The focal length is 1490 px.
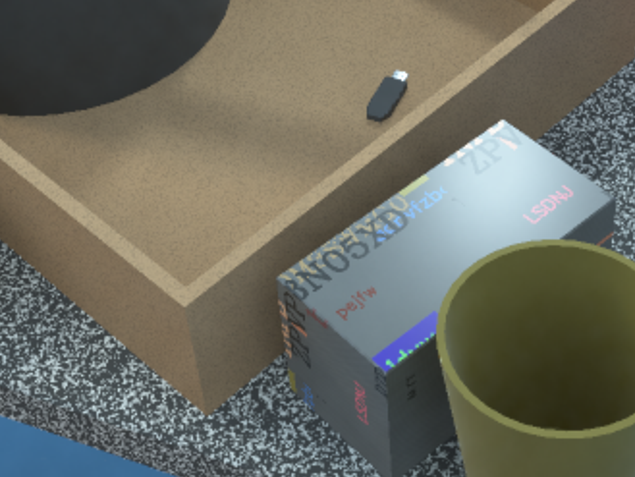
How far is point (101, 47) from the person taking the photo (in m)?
0.738

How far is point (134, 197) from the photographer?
0.723 m

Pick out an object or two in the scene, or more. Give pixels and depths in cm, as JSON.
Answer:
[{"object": "plug", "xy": [386, 97], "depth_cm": 74.9}, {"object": "box", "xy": [400, 284], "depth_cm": 58.2}]

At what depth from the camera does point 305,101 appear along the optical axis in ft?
2.490

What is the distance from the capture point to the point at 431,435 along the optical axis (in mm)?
611

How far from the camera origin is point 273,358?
0.656 m
